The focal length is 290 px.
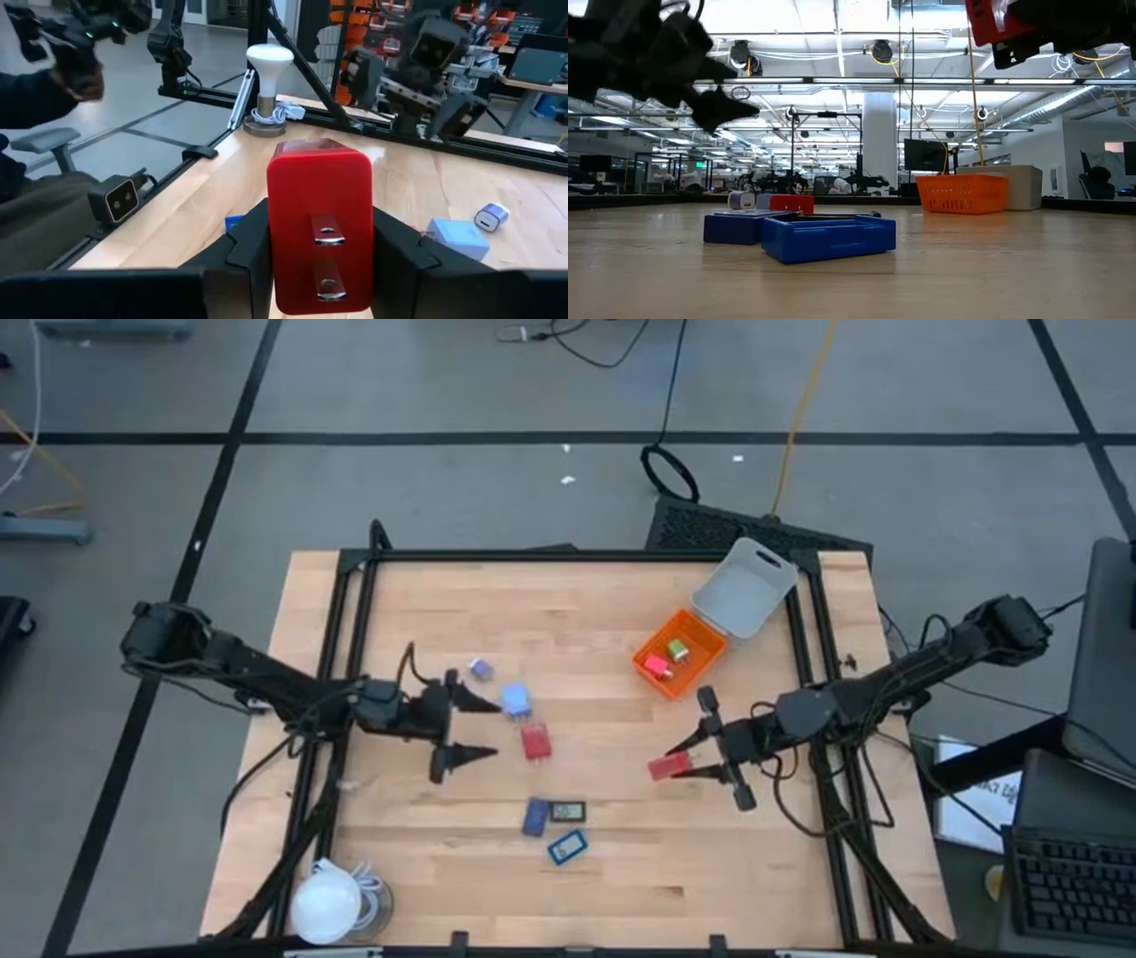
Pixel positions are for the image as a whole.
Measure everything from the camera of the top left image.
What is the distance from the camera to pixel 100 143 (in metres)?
2.243

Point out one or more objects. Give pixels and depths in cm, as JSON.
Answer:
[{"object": "red block", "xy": [318, 225], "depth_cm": 7.3}]

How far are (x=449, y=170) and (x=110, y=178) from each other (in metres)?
0.572

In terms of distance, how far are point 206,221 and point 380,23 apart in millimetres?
2345

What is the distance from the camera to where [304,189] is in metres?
0.076

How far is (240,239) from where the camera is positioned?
7.2 cm

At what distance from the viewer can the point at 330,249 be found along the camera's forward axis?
0.255 ft

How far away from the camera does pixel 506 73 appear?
1.831m

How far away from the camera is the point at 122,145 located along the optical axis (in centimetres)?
224.4

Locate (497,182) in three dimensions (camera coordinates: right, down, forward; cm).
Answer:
(39.2, 3.8, 53.1)

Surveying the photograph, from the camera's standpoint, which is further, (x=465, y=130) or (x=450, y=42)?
(x=465, y=130)

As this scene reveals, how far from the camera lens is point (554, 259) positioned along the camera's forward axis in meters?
0.369

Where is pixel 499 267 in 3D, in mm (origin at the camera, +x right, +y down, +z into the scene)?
(263, 131, 350)

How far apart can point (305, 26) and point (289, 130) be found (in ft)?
12.191

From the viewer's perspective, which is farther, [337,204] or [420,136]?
[420,136]

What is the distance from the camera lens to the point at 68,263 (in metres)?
0.304

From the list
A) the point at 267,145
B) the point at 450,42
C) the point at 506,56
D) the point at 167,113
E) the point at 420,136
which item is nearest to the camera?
the point at 450,42

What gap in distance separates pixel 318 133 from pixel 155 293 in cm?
62.8
